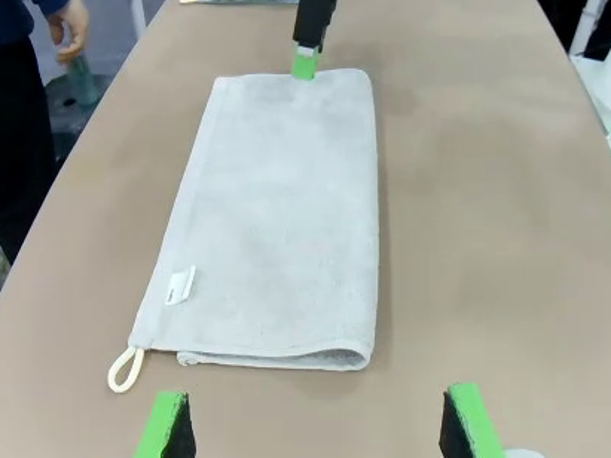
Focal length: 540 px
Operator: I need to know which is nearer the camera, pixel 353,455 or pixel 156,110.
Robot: pixel 353,455
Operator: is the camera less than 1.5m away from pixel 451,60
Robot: yes
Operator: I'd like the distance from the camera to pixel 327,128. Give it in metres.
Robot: 0.560
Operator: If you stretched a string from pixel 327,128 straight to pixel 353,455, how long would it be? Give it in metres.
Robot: 0.339
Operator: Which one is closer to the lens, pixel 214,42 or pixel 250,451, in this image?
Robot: pixel 250,451
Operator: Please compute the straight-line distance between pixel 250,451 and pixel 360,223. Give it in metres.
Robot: 0.215
